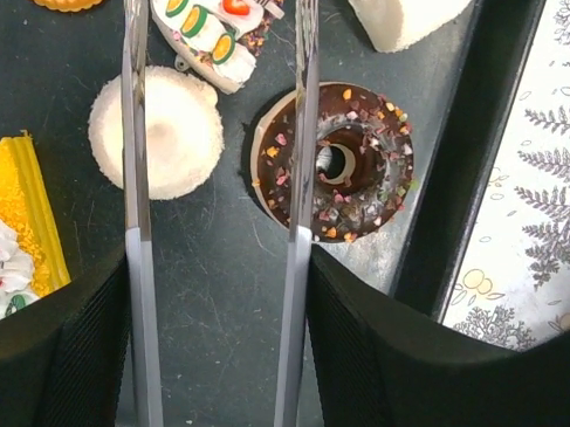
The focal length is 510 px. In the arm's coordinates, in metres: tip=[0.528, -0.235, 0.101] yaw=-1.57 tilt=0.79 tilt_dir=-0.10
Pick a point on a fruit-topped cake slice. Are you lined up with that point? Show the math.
Fruit-topped cake slice: at (224, 6)
Where the gripper would land if lowered vertically: (205, 211)
Error right in the picture ≈ 0.004 m
Error up in the picture ≈ 0.081 m
Picture right, in the arm's axes = (cos(yaw), sin(yaw)) = (cos(-1.57), sin(-1.57)) = (0.001, -1.000)
Picture up, in the arm's axes = (-sin(yaw), cos(yaw)) = (1.000, 0.001)
Move = error right × picture right + error up × picture up = 0.004 × (0.001, -1.000) + 0.081 × (1.000, 0.001) = (0.081, -0.004) m
Goal = tip + move = (0.528, -0.235) + (0.081, -0.004) = (0.609, -0.239) m
Length of the move = √(0.081² + (-0.004)²) = 0.081 m
Lined up (within 0.02 m)? 0.081 ≥ 0.02, so no
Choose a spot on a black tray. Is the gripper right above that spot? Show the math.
Black tray: at (480, 112)
Where the gripper would land if lowered vertically: (205, 211)
Error right in the picture ≈ 0.119 m
Error up in the picture ≈ 0.045 m
Picture right, in the arm's axes = (cos(yaw), sin(yaw)) = (cos(-1.57), sin(-1.57)) = (0.001, -1.000)
Picture up, in the arm's axes = (-sin(yaw), cos(yaw)) = (1.000, 0.001)
Move = error right × picture right + error up × picture up = 0.119 × (0.001, -1.000) + 0.045 × (1.000, 0.001) = (0.045, -0.119) m
Goal = tip + move = (0.528, -0.235) + (0.045, -0.119) = (0.573, -0.354) m
Length of the move = √(0.045² + (-0.119)²) = 0.127 m
Lined up (within 0.02 m)? 0.127 ≥ 0.02, so no
